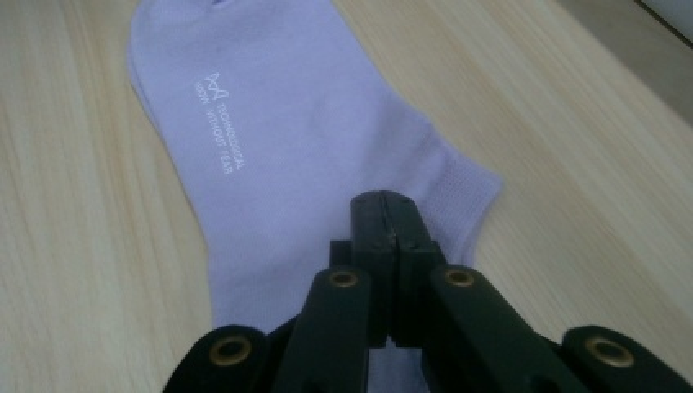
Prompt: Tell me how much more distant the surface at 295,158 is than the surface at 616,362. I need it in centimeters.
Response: about 8 cm

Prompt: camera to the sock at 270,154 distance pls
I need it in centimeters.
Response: about 13 cm

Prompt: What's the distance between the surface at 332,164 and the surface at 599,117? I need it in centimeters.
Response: about 10 cm

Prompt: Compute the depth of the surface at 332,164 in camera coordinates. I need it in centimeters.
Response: about 12 cm

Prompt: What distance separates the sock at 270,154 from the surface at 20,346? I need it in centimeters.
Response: about 9 cm

